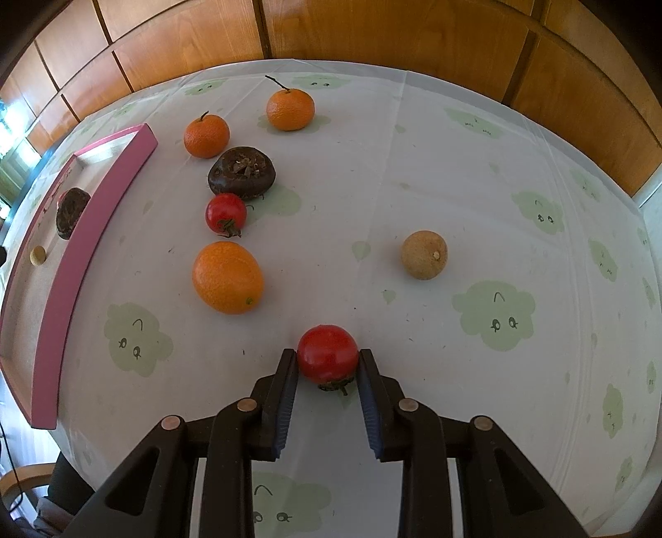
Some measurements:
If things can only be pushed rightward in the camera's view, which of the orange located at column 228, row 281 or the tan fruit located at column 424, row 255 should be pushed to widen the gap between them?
the tan fruit
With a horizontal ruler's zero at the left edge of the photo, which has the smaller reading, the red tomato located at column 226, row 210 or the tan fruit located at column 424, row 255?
the red tomato
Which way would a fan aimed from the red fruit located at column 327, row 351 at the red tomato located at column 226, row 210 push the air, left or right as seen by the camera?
left
